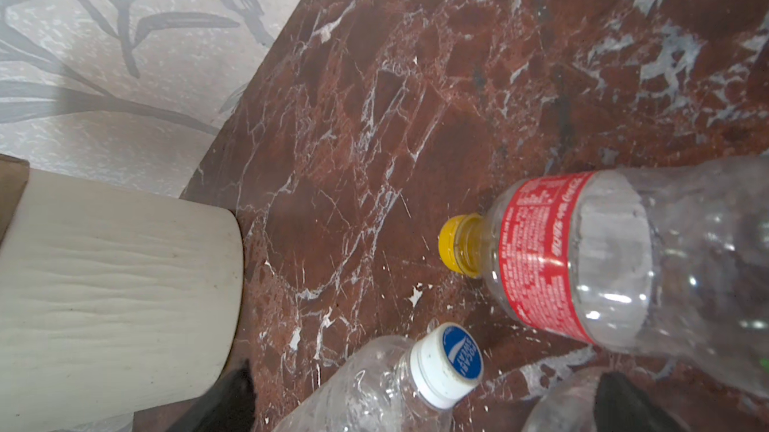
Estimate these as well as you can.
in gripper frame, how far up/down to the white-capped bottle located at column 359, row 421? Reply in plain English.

The gripper's vertical error to the white-capped bottle located at column 359, row 421, expressed in its own frame, is 4.1 inches down.

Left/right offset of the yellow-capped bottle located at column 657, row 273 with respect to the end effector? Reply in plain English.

The side offset from the fingertips to the yellow-capped bottle located at column 657, row 273 works out to 2.8 inches right.

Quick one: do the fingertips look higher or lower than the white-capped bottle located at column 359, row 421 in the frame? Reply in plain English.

In the frame, the fingertips appear higher than the white-capped bottle located at column 359, row 421.

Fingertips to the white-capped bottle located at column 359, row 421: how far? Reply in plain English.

From the fingertips, the distance to the white-capped bottle located at column 359, row 421 comes to 4.7 inches.

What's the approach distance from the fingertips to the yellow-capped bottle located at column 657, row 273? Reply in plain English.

Only counting the approach direction, the yellow-capped bottle located at column 657, row 273 is forward of the fingertip plane by 0.9 inches.

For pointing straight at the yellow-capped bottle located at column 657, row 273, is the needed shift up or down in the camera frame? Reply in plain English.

In the camera picture, the vertical way to aim at the yellow-capped bottle located at column 657, row 273 is up.

